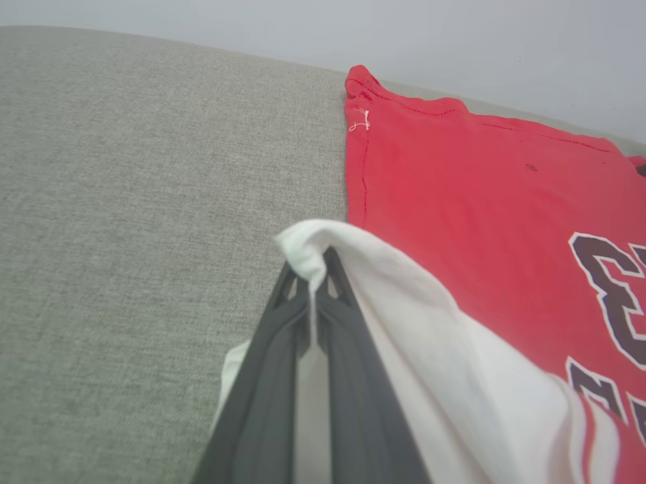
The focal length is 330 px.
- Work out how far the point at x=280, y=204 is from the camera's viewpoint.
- 17.5 cm
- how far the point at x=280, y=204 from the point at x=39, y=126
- 15.1 cm
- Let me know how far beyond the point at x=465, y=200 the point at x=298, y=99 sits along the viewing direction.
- 5.3 cm
